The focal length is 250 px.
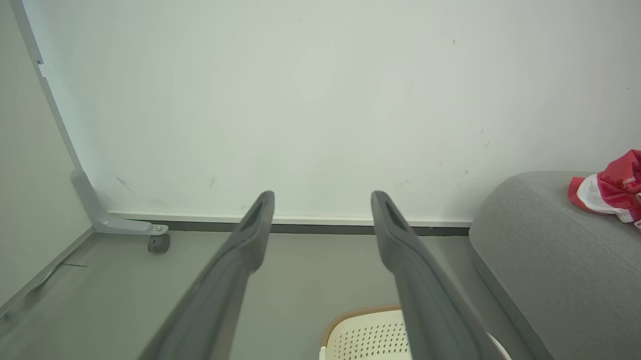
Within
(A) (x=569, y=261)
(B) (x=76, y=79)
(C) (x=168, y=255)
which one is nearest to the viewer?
(A) (x=569, y=261)

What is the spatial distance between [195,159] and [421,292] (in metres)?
0.71

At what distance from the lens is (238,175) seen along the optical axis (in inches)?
27.30

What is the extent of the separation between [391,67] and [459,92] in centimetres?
19.5

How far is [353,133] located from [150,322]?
26.38 inches

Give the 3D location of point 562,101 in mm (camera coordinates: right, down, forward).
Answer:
(655, -243, 625)

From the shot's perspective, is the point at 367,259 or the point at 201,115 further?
the point at 367,259

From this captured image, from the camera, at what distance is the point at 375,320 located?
18.32 inches

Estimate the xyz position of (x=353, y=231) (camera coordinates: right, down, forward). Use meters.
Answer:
(0.105, 0.141, 0.812)

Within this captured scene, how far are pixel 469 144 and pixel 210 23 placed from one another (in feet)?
2.38

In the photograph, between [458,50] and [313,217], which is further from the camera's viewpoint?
[313,217]

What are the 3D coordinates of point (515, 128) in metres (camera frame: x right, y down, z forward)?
(0.543, -0.173, 0.661)

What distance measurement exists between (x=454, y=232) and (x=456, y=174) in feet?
0.74

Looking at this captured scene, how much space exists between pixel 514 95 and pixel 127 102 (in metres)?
0.99

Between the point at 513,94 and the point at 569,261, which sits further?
the point at 513,94

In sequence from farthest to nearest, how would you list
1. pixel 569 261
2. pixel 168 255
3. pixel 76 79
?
pixel 168 255 > pixel 76 79 > pixel 569 261

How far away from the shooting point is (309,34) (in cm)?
53.0

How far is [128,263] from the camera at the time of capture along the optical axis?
65.3 centimetres

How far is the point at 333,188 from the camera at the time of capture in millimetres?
732

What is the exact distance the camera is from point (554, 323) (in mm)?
426

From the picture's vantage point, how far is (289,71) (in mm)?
566

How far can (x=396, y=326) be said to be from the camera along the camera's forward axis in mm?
483

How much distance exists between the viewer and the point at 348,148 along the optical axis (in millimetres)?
670
